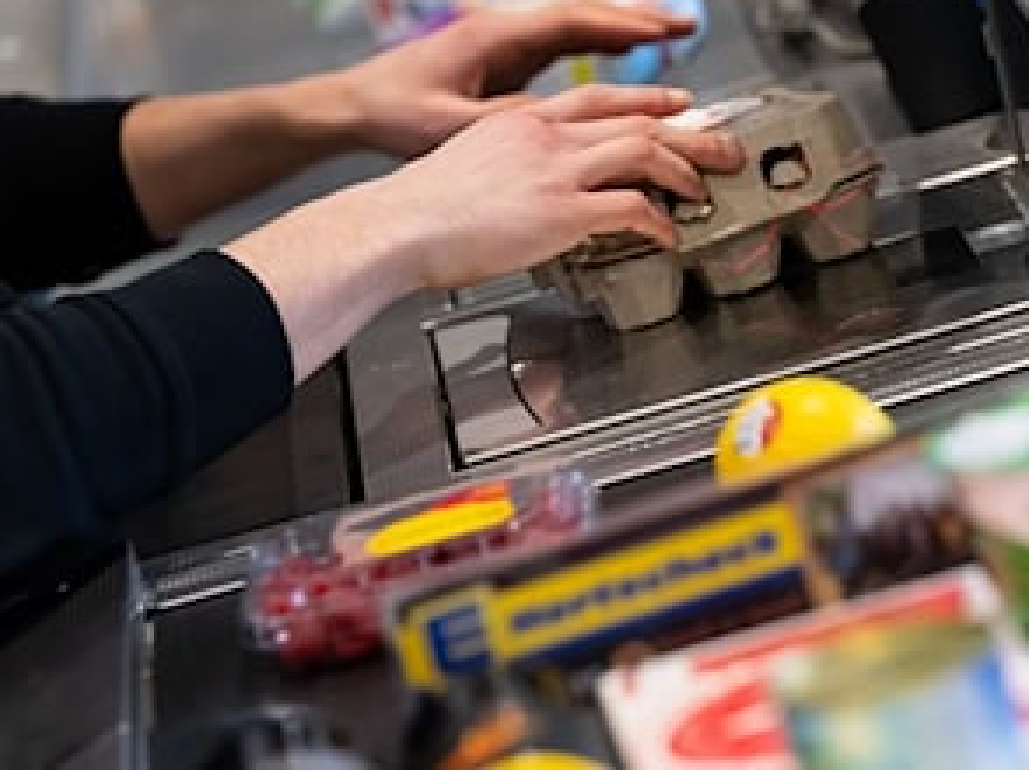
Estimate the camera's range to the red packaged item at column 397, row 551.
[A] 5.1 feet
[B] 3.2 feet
[A] 5.1 feet
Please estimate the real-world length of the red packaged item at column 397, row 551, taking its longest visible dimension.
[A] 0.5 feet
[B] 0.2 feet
[A] 0.5 feet
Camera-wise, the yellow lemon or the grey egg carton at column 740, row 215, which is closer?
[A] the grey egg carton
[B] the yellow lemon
[B] the yellow lemon
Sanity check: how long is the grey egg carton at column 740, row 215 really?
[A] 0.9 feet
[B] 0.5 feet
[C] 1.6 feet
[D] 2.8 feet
[B] 0.5 feet
